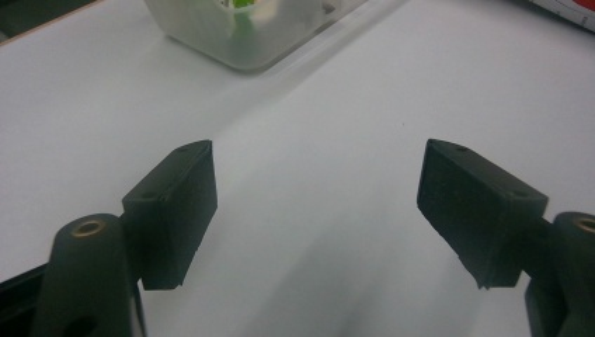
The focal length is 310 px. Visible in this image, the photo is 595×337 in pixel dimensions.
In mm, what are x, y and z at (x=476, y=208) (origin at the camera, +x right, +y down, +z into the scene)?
(46, 10, 78)

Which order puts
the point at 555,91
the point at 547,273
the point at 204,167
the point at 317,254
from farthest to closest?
1. the point at 555,91
2. the point at 317,254
3. the point at 204,167
4. the point at 547,273

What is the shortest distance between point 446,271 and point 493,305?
19 mm

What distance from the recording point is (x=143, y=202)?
70 millimetres

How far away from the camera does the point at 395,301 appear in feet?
0.399

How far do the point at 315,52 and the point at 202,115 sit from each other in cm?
10.3

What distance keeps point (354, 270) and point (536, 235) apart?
0.074 metres

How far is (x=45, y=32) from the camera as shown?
1.014ft

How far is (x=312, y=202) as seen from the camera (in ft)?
0.506

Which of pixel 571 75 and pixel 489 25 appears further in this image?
pixel 489 25

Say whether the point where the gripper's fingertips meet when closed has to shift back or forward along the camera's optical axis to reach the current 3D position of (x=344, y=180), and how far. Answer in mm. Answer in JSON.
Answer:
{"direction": "forward", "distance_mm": 54}

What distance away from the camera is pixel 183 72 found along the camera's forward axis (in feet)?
0.787

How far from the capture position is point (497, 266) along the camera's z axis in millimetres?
74

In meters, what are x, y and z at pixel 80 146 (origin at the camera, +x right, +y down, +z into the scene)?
(-0.140, -0.014, 0.195)

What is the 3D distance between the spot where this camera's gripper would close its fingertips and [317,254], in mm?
52

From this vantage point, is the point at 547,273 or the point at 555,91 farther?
the point at 555,91

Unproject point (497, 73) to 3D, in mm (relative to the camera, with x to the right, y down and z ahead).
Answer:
(137, -65, 207)

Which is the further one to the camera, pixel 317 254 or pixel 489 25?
pixel 489 25

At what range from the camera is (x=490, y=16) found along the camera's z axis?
25.7 cm

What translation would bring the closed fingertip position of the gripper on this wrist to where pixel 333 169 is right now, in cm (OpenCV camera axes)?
(1.5, 0.5, 5.9)

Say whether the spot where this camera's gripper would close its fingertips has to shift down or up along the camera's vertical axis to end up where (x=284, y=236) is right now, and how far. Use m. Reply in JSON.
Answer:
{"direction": "down", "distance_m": 0.037}

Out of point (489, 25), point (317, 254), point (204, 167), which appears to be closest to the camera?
point (204, 167)

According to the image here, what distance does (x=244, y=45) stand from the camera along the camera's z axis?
209 millimetres

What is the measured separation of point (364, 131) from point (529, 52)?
5.79 inches

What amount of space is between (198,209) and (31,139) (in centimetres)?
19.2

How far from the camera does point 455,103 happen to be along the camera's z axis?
7.55 inches

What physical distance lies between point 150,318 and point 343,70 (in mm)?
190
